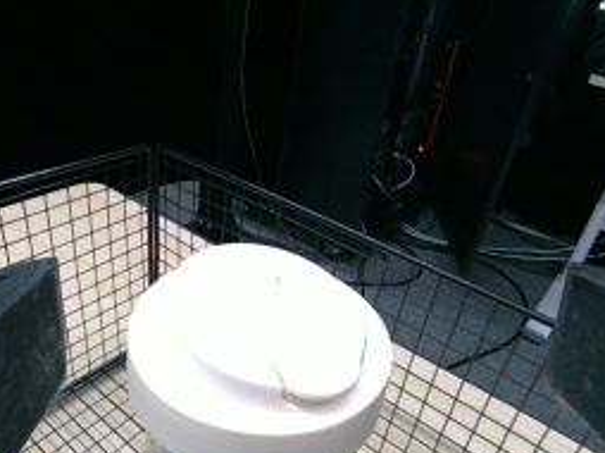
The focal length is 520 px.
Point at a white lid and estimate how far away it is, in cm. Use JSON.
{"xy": [260, 344], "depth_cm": 14.5}
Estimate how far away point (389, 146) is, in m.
1.75
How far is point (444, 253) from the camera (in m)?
1.88
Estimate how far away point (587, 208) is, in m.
1.65
